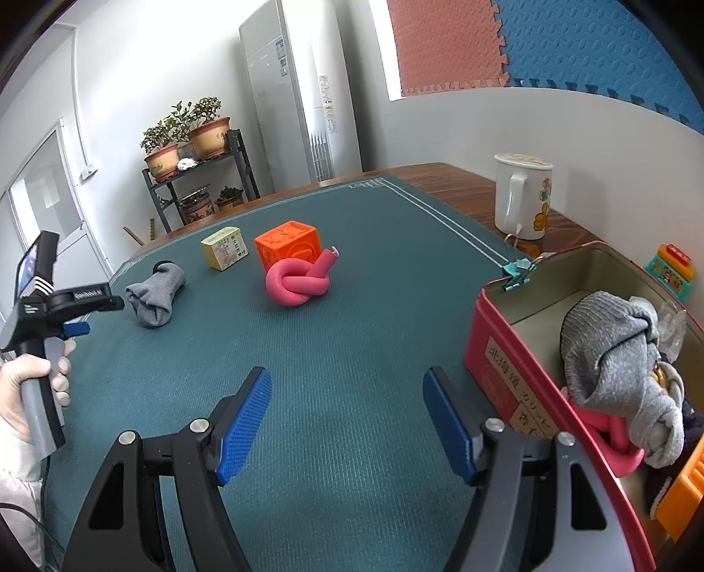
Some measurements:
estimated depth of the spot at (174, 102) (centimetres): 115.4
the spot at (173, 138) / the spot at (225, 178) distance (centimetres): 47.7
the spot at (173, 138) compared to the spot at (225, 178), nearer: spot at (173, 138)
